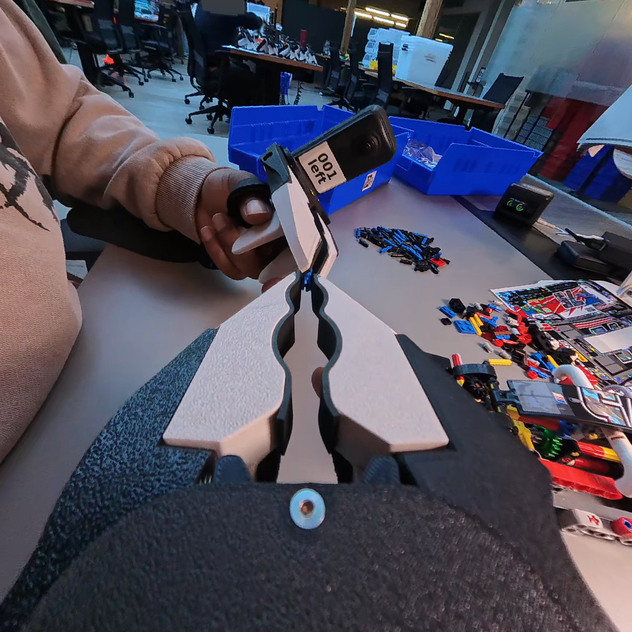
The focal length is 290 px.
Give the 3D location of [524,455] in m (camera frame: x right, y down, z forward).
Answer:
(0.043, 0.029, 0.064)

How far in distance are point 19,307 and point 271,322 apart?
176 mm

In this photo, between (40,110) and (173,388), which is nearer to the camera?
(173,388)

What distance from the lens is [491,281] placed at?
0.40 metres

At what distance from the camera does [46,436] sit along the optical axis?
0.17 metres

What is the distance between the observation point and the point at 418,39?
3403 millimetres

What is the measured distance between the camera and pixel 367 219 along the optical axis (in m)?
0.47

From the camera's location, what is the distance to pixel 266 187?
0.20 metres

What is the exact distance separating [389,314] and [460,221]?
0.34 meters

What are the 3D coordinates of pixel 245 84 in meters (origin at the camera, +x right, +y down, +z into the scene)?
(-0.666, -2.203, 2.658)

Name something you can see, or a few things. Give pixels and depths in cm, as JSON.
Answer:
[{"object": "printed sheet", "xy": [612, 316], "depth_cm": 36.0}]

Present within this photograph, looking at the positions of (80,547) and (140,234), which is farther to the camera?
(140,234)

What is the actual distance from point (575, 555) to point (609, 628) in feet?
0.64

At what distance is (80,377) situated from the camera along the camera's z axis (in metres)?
0.20

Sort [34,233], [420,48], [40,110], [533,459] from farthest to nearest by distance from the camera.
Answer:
[420,48] → [40,110] → [34,233] → [533,459]

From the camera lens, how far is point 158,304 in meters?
0.26

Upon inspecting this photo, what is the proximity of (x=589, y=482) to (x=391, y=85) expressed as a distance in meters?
3.72

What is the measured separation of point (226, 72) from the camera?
2577 mm
